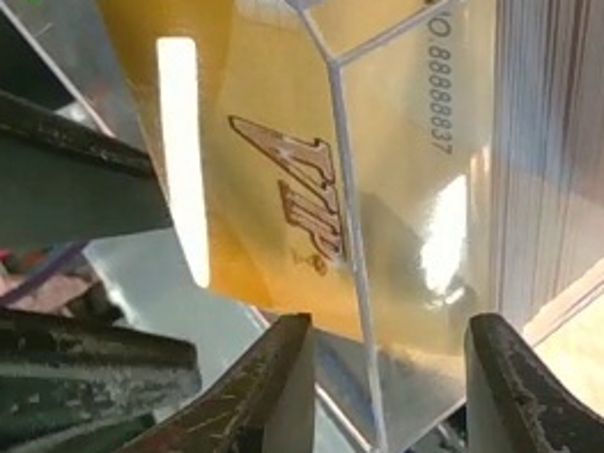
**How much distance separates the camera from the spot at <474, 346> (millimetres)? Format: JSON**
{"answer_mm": 130}

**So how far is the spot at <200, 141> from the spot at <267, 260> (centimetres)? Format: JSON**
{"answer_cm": 2.4}

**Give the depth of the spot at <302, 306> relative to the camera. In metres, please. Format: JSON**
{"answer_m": 0.162}

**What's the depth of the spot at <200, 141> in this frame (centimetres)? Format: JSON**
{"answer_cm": 14.6}

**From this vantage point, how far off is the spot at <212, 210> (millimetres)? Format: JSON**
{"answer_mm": 157}

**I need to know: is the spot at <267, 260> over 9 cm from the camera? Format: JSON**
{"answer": true}

